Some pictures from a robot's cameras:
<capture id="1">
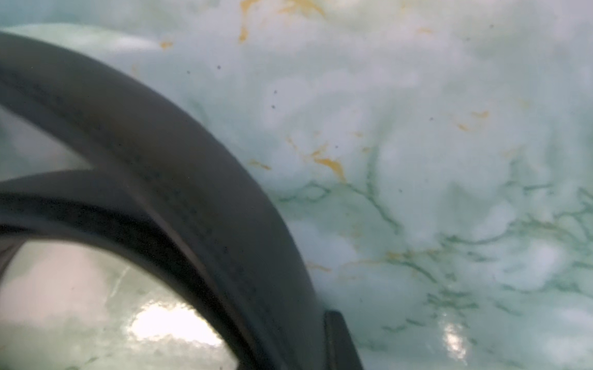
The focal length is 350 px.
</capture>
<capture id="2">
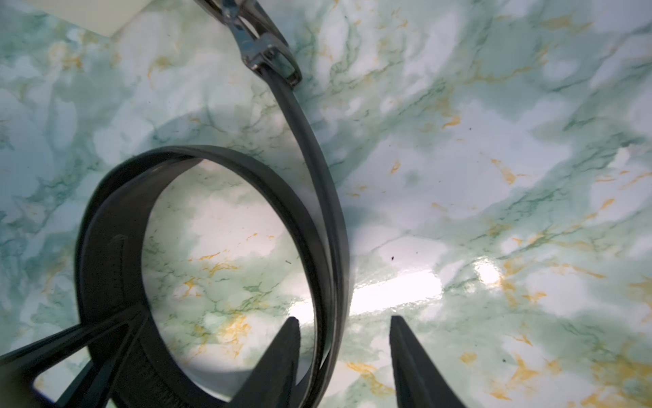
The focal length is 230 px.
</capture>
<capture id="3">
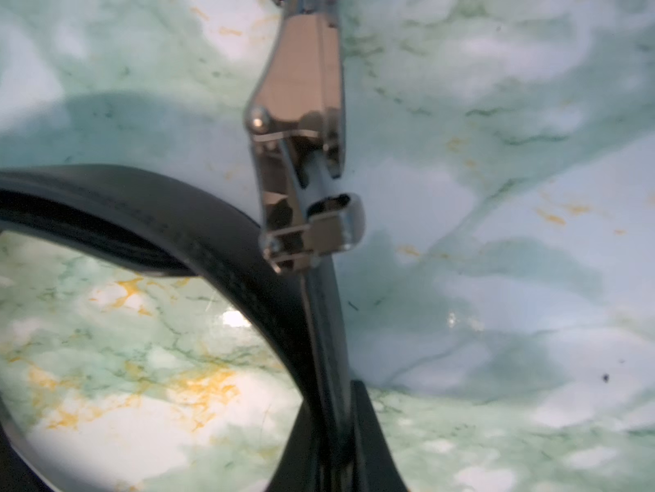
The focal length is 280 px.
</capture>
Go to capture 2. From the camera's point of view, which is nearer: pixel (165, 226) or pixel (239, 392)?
Pixel (239, 392) is closest.
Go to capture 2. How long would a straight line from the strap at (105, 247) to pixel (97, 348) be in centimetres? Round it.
It comes to 7 cm.
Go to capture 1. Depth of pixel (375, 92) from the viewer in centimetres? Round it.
Its depth is about 9 cm.
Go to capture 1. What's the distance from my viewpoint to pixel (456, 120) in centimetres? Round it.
It's 9 cm away.
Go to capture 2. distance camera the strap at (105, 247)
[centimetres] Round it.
The depth is 16 cm.
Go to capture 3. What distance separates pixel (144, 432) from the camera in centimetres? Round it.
13 cm.
